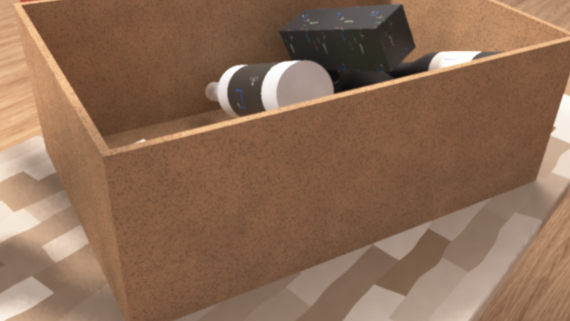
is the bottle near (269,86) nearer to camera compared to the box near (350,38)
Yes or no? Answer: yes
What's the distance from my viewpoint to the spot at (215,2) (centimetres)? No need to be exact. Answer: ~93cm
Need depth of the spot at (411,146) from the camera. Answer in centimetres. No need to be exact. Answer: ~70cm
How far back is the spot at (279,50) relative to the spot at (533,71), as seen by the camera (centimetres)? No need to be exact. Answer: ~28cm
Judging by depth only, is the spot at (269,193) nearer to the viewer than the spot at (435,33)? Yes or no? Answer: yes
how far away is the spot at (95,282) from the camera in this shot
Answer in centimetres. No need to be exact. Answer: ~69cm
